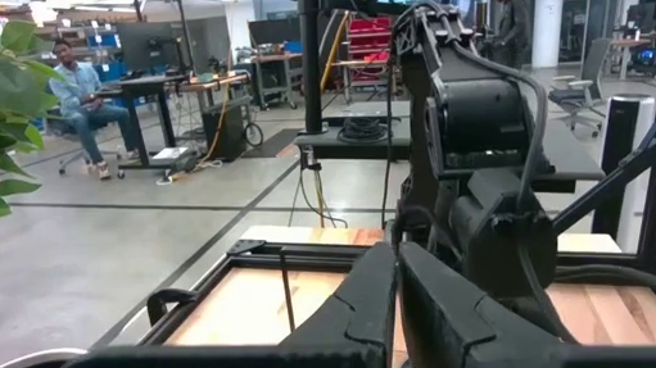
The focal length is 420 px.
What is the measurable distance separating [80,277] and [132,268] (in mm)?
310

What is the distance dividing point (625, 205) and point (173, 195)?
12.784 ft

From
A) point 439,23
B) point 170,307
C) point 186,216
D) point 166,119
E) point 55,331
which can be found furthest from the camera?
point 166,119

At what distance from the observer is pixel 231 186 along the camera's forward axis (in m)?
4.14

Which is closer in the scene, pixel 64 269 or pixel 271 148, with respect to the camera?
pixel 64 269

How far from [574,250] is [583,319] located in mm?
199

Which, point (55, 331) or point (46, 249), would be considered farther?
point (46, 249)

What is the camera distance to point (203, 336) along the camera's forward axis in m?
0.64

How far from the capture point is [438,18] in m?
0.45

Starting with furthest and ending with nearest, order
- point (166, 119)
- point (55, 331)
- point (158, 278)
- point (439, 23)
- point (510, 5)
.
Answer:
point (166, 119) > point (510, 5) > point (158, 278) > point (55, 331) > point (439, 23)

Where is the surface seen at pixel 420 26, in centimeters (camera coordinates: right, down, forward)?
(10.5, -17.8, 46.1)

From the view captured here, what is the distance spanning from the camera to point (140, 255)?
2.94 meters

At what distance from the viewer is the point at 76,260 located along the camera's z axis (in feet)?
9.78

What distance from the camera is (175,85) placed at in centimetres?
477.5

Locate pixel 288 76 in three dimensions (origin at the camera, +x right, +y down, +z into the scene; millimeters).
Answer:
(-556, -1544, 6025)

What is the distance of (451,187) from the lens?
0.33 metres

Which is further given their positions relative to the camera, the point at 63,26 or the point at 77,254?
the point at 63,26

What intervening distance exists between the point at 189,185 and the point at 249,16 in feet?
9.14

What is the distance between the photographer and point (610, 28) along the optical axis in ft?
16.55

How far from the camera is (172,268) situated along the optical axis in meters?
2.73

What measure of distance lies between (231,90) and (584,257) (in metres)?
5.36

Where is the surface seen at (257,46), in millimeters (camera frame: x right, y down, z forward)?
(-937, -1849, 5686)

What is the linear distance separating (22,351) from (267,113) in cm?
461.0
